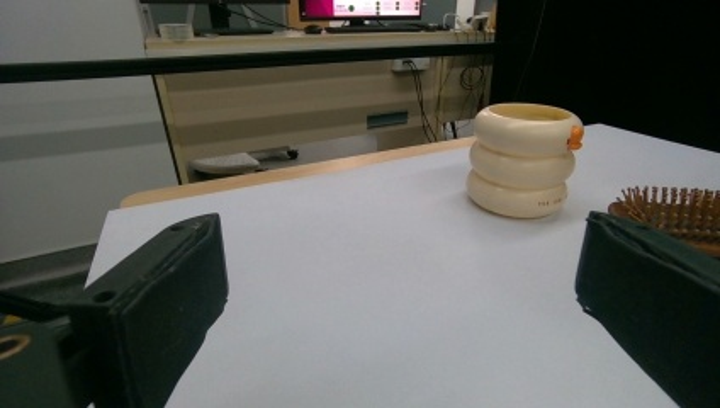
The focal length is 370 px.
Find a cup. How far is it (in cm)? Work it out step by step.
Pixel: (522, 160)
Endpoints: (471, 152), (573, 168)
Apparent size = √((573 − 471)² + (168 − 152)²) = 103 px
Real size ≈ 9.7 cm
Distance from the camera = focal length × real size ÷ apparent size = 370 × 9.7 ÷ 103 = 34.8 cm
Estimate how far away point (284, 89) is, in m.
1.450
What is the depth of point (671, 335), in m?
0.067
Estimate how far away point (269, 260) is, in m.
0.314
